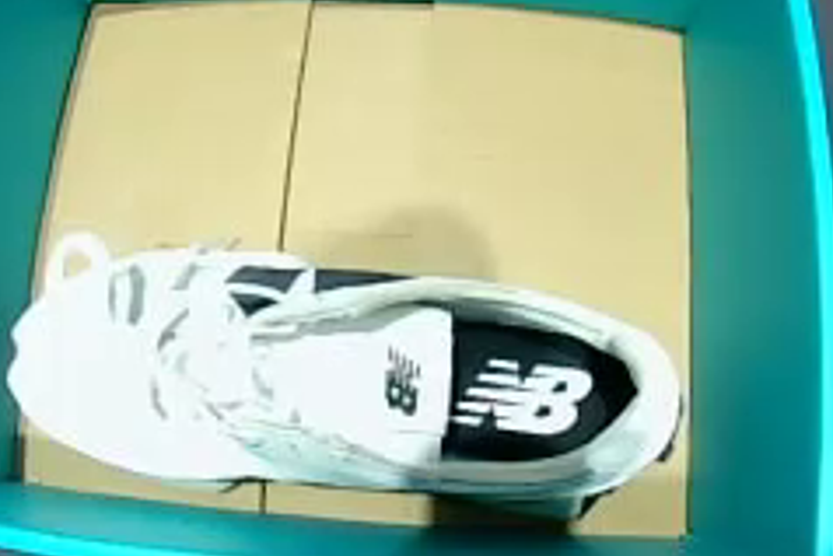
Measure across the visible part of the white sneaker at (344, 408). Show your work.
Physical size ~ 7.9 cm
Edges: (337, 488), (356, 275)
Size in pixels = sqrt((356 - 337)**2 + (488 - 275)**2) = 214 px
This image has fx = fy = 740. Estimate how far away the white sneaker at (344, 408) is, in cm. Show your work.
Distance from the camera = focal length * physical size / size in pixels = 740 * 7.9 / 214 = 27.3 cm
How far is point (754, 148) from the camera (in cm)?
29.6
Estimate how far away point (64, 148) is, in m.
0.36
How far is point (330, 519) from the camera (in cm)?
33.7
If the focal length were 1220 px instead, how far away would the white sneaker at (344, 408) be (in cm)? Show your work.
Distance from the camera = focal length * physical size / size in pixels = 1220 * 7.9 / 214 = 45.0 cm
